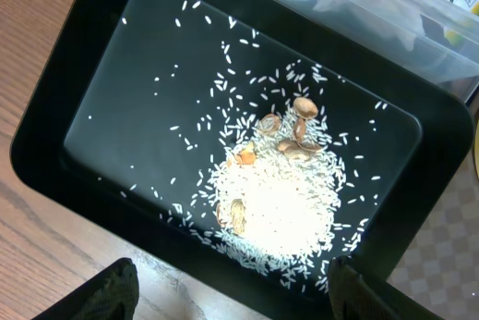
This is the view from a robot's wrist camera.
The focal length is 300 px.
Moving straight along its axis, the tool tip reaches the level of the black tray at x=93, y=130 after 160 mm.
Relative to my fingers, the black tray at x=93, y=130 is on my left.
